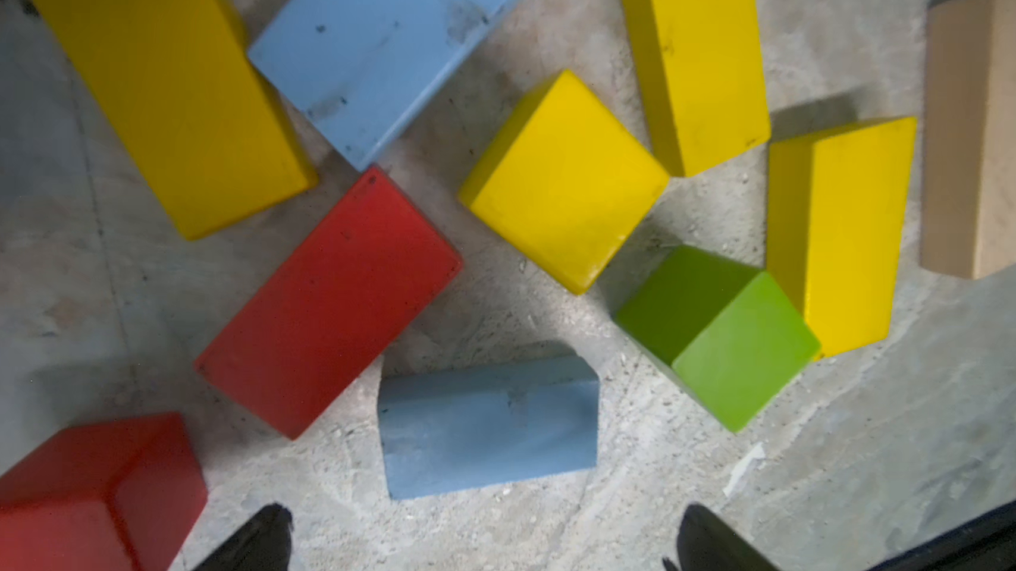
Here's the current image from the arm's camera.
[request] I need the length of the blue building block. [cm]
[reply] Approximately 6 centimetres.
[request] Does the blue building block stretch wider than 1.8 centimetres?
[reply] Yep.
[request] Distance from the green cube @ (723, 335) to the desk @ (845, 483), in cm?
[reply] 13 centimetres
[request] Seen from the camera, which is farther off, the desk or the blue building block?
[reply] The more distant is the desk.
